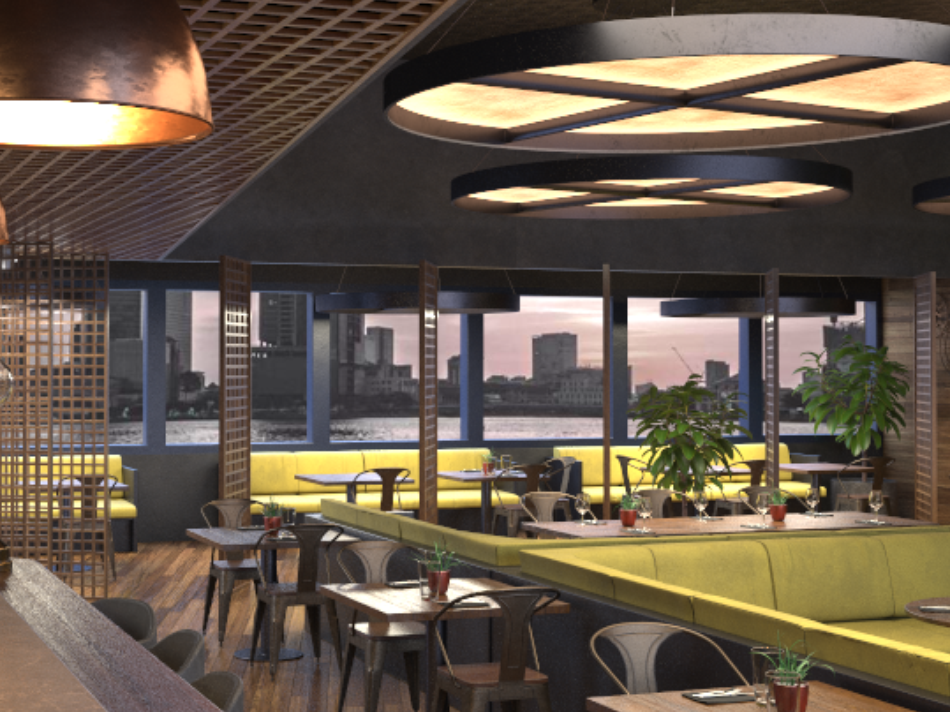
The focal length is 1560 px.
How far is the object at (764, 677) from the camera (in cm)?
497.0
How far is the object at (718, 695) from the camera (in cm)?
510.3
